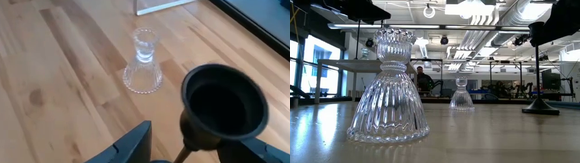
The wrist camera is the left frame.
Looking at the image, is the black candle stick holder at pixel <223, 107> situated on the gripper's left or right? right
